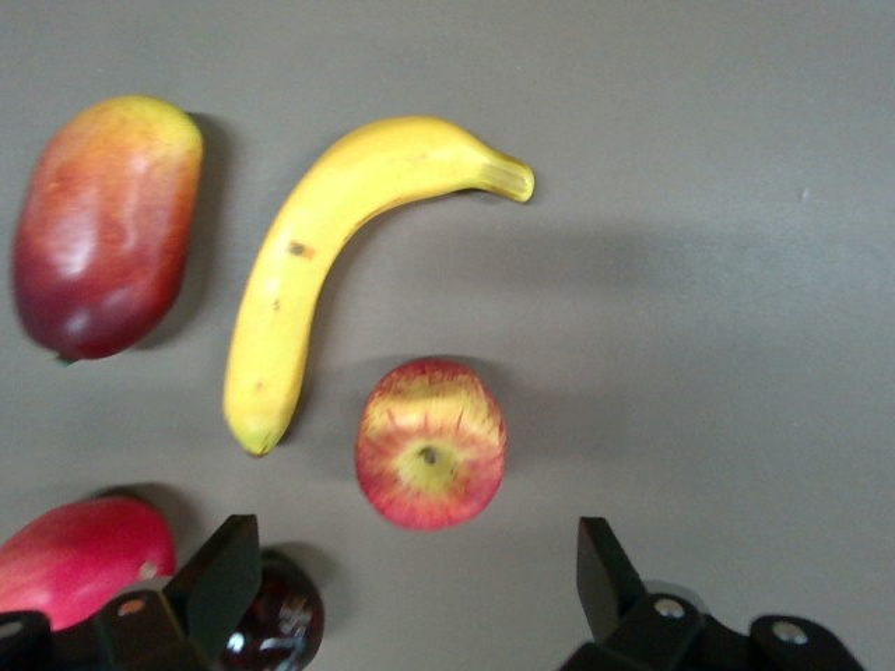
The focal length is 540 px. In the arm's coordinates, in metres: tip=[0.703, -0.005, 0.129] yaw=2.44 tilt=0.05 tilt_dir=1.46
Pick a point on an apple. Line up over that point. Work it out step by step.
Apple: at (431, 445)
Spot straight below the gripper: (423, 468)
Error right in the picture ≈ 0.004 m
Error up in the picture ≈ 0.011 m
Picture right, in the arm's axes = (cos(yaw), sin(yaw)) = (cos(2.44), sin(2.44)) = (-0.764, 0.645)
Picture up, in the arm's axes = (-sin(yaw), cos(yaw)) = (-0.645, -0.764)
Move = error right * picture right + error up * picture up = 0.004 * (-0.764, 0.645) + 0.011 * (-0.645, -0.764) = (-0.010, -0.006) m
Goal = tip + move = (0.703, -0.005) + (-0.010, -0.006) = (0.693, -0.011) m
Distance to move = sqrt((-0.010)^2 + (-0.006)^2) = 0.012 m
Lined up to begin with (within 0.02 m)? 0.012 < 0.02, so yes
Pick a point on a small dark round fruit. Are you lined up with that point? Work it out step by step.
Small dark round fruit: at (280, 624)
Spot straight below the gripper: (423, 468)
Error right in the picture ≈ -0.070 m
Error up in the picture ≈ -0.080 m
Picture right, in the arm's axes = (cos(yaw), sin(yaw)) = (cos(2.44), sin(2.44)) = (-0.764, 0.645)
Picture up, in the arm's axes = (-sin(yaw), cos(yaw)) = (-0.645, -0.764)
Move = error right * picture right + error up * picture up = -0.070 * (-0.764, 0.645) + (-0.080) * (-0.645, -0.764) = (0.105, 0.016) m
Goal = tip + move = (0.703, -0.005) + (0.105, 0.016) = (0.808, 0.011) m
Distance to move = sqrt(0.105^2 + 0.016^2) = 0.106 m
Lined up (within 0.02 m)? 0.106 >= 0.02, so no
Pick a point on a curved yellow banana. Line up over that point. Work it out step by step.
Curved yellow banana: at (330, 252)
Spot straight below the gripper: (423, 468)
Error right in the picture ≈ -0.039 m
Error up in the picture ≈ 0.093 m
Picture right, in the arm's axes = (cos(yaw), sin(yaw)) = (cos(2.44), sin(2.44)) = (-0.764, 0.645)
Picture up, in the arm's axes = (-sin(yaw), cos(yaw)) = (-0.645, -0.764)
Move = error right * picture right + error up * picture up = -0.039 * (-0.764, 0.645) + 0.093 * (-0.645, -0.764) = (-0.030, -0.096) m
Goal = tip + move = (0.703, -0.005) + (-0.030, -0.096) = (0.673, -0.101) m
Distance to move = sqrt((-0.030)^2 + (-0.096)^2) = 0.101 m
Lined up to begin with (within 0.02 m)? 0.101 >= 0.02, so no
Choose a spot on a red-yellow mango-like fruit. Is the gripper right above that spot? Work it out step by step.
Red-yellow mango-like fruit: at (105, 225)
Spot straight below the gripper: (423, 468)
Error right in the picture ≈ -0.127 m
Error up in the picture ≈ 0.105 m
Picture right, in the arm's axes = (cos(yaw), sin(yaw)) = (cos(2.44), sin(2.44)) = (-0.764, 0.645)
Picture up, in the arm's axes = (-sin(yaw), cos(yaw)) = (-0.645, -0.764)
Move = error right * picture right + error up * picture up = -0.127 * (-0.764, 0.645) + 0.105 * (-0.645, -0.764) = (0.029, -0.162) m
Goal = tip + move = (0.703, -0.005) + (0.029, -0.162) = (0.732, -0.167) m
Distance to move = sqrt(0.029^2 + (-0.162)^2) = 0.165 m
Lined up (within 0.02 m)? 0.165 >= 0.02, so no
